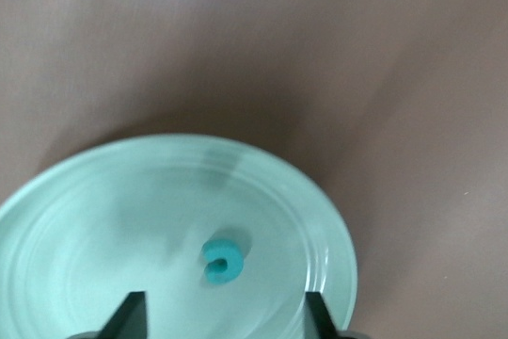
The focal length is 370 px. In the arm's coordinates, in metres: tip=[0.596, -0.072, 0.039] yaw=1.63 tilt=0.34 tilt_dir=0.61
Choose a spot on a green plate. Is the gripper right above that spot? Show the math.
Green plate: at (57, 221)
Spot straight below the gripper: (216, 261)
Offset right in the image ≈ -0.074 m
Offset up in the image ≈ 0.032 m
Image right, in the arm's axes = (cos(yaw), sin(yaw)) = (cos(1.63), sin(1.63)) = (-0.059, 0.998)
Image up, in the arm's axes = (-sin(yaw), cos(yaw)) = (-0.998, -0.059)
Move = offset right × image right + offset up × image up = -0.074 × (-0.059, 0.998) + 0.032 × (-0.998, -0.059) = (-0.028, -0.076) m
Goal = tip + move = (0.596, -0.072) + (-0.028, -0.076) = (0.568, -0.148) m
Distance to move = √((-0.028)² + (-0.076)²) = 0.081 m
Lined up (within 0.02 m)? 0.081 ≥ 0.02, so no
